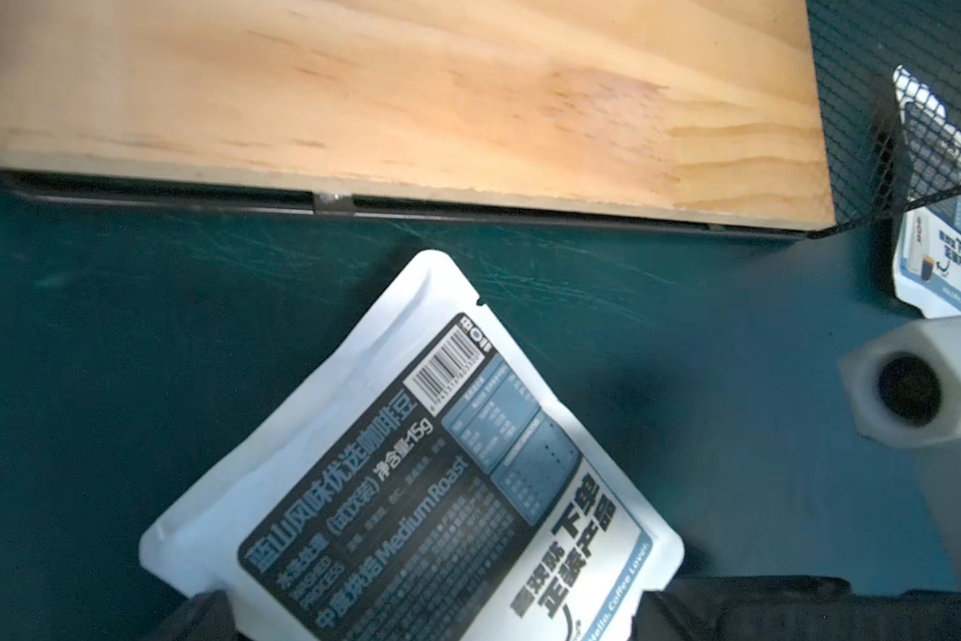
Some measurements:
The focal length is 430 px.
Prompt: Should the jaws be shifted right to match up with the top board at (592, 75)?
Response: Yes

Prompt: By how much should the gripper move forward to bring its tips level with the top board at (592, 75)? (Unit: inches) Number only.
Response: 3.7

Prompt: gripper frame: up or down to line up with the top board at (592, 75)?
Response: up

